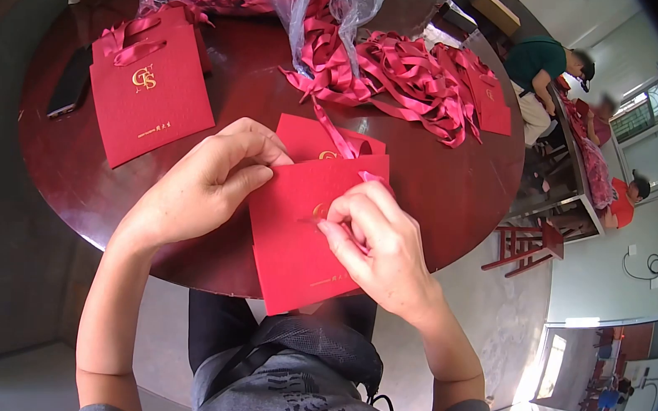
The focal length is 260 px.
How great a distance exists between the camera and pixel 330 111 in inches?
13.21

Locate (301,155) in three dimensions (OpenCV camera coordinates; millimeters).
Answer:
(-31, -57, 290)

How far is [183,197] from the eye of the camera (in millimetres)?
137

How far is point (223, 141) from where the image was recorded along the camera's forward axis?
154mm

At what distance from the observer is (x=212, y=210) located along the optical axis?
5.77 inches

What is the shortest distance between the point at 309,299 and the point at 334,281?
0.032 meters

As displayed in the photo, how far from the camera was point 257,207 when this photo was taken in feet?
0.676

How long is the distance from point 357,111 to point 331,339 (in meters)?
0.359

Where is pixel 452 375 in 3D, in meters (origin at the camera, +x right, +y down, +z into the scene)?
(0.164, 0.214, 0.247)

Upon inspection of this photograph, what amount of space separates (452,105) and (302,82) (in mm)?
274

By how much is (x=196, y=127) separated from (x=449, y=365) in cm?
41.5

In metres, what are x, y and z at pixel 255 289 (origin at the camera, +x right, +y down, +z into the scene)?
(-0.074, 0.084, 0.241)

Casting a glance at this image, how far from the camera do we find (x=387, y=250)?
0.601 ft

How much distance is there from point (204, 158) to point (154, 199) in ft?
0.139

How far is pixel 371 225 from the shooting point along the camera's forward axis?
0.188 metres

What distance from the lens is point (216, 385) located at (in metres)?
0.293

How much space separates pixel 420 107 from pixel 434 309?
0.312 meters

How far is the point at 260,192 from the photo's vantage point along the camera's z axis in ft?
0.667
